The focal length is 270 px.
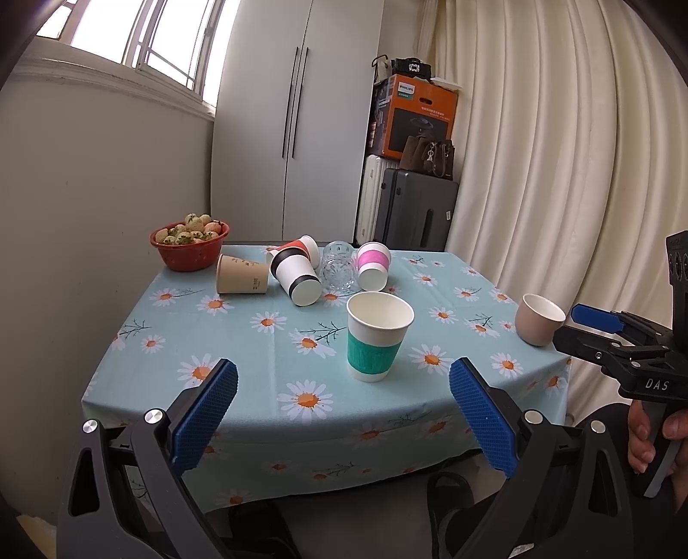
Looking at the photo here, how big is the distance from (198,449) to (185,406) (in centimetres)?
1.6

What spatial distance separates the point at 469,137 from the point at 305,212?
1144mm

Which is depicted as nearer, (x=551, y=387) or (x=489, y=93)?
(x=551, y=387)

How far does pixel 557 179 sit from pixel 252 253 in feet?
3.719

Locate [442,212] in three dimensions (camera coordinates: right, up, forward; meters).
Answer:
(0.536, 0.417, 1.371)

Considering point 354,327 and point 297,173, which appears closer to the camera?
point 354,327

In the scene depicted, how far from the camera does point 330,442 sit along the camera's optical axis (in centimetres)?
27.1

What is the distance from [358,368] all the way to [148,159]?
3.312 feet

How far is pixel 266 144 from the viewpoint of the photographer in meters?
1.446

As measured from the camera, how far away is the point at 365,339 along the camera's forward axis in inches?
10.70

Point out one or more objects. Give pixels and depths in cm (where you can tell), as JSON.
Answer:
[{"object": "wardrobe", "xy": [297, 121], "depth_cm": 141.3}, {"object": "beige cup", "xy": [539, 318], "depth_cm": 36.5}, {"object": "green sleeve", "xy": [374, 357], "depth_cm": 28.3}, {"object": "clear glass", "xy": [340, 265]}, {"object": "daisy cloth", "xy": [258, 344], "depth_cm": 34.1}]

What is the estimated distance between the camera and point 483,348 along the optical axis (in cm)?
38.5

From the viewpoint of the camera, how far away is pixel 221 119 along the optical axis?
128.7cm

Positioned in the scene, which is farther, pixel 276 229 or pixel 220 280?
pixel 276 229

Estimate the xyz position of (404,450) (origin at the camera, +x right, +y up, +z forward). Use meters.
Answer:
(0.086, -0.240, 0.332)

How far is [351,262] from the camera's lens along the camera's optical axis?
0.498 m

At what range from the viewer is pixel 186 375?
10.50 inches

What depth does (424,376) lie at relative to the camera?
32.2cm
